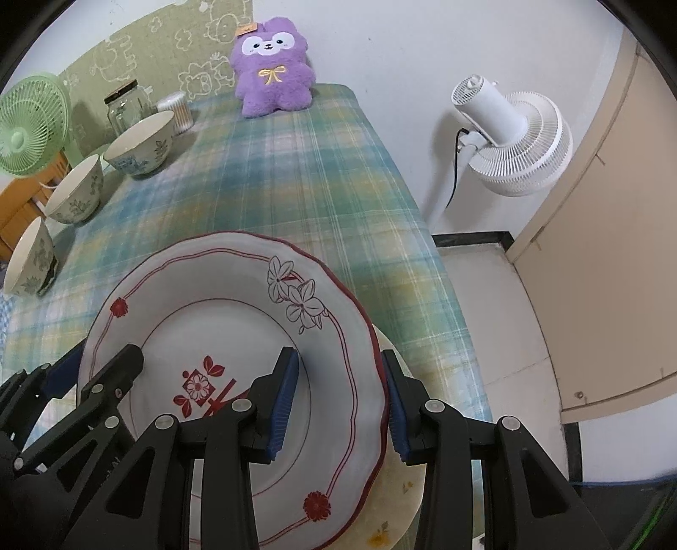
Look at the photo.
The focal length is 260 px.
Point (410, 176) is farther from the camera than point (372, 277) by 0.514 m.
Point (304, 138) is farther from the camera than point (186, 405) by 0.193 m.
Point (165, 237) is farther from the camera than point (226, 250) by 0.098 m.
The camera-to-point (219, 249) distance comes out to 0.132 m.
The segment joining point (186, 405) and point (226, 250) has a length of 0.089 m.
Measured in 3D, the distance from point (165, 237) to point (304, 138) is 0.218 m.
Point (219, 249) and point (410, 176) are 0.732 m apart.
